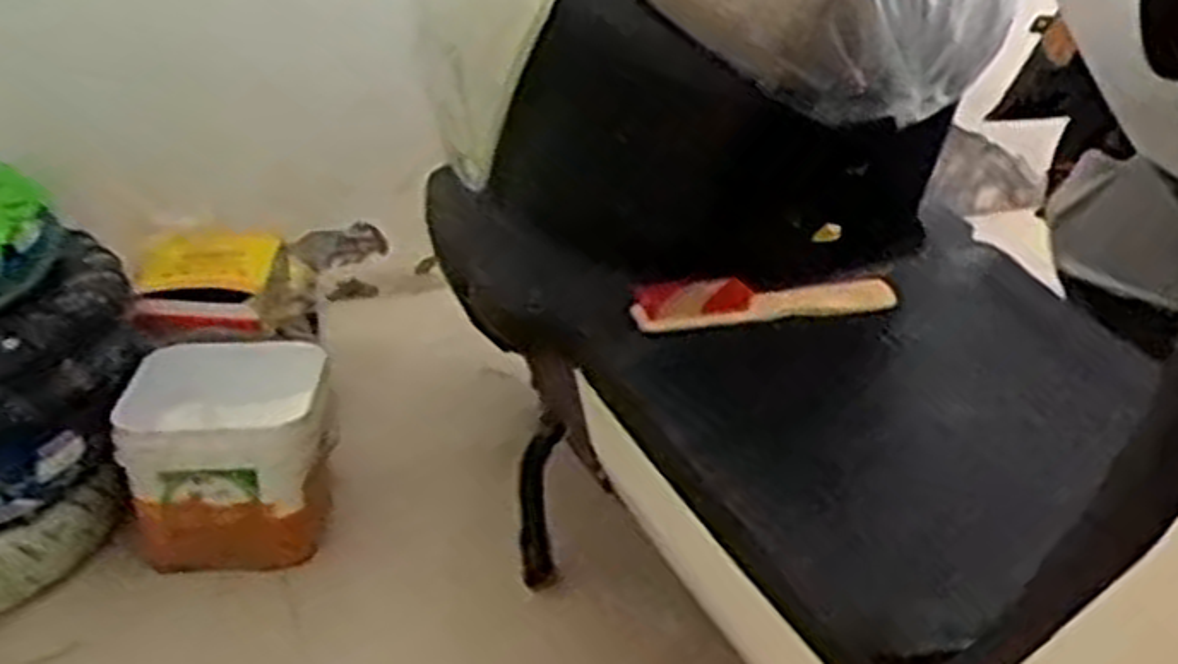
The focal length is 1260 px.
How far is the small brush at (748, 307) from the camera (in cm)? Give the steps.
Opposite edges: (629, 310), (893, 287)
True size across the line of sight ≈ 21.5 cm
Size in pixels = √((893 - 629)² + (310 - 287)²) = 265 px
Depth = focal length × true size / size in pixels = 1260 × 21.5 / 265 = 102.2 cm
